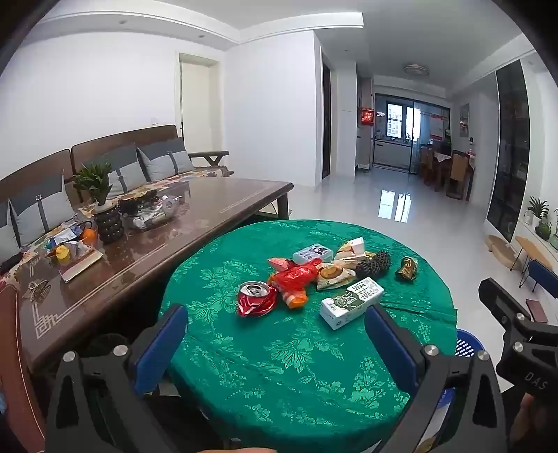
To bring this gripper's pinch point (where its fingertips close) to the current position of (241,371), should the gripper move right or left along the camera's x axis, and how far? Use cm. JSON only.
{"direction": "left", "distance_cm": 4.9}

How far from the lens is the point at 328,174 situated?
3.706m

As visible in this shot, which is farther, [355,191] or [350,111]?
[350,111]

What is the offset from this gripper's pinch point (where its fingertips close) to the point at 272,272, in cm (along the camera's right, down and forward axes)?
(-0.5, 3.8, 36.2)

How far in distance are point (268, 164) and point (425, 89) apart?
440.2cm

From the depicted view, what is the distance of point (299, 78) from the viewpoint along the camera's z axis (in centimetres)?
212.4

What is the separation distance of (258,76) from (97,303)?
3.108 metres

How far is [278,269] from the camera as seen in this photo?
398mm

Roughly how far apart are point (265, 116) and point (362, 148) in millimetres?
2551

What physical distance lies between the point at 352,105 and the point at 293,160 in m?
1.798

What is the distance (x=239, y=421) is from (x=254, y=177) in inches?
122.31

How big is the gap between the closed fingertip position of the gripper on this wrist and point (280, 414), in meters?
0.205

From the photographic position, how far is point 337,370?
0.265 meters

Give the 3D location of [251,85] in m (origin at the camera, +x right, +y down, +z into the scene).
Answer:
(-0.323, -2.171, 2.409)

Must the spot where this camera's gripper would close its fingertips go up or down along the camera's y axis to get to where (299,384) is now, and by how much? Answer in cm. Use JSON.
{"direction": "down", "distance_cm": 16.6}

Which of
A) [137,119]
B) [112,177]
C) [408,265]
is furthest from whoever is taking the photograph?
[137,119]

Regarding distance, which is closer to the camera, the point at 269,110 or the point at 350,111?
the point at 269,110

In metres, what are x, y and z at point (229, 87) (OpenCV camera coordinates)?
(-0.670, -2.277, 2.538)

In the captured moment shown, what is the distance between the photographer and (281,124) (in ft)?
8.294

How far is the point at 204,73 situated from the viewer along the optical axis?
92.53 inches

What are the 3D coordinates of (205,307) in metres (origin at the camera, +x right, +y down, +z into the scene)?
(-0.136, 0.131, 0.392)

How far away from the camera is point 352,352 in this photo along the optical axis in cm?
29.1

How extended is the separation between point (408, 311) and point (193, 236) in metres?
0.589

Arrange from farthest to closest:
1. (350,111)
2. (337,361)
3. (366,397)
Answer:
(350,111)
(337,361)
(366,397)

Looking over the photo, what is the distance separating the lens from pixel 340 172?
146.44 inches

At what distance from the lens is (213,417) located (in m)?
0.213

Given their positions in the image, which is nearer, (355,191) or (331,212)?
(331,212)
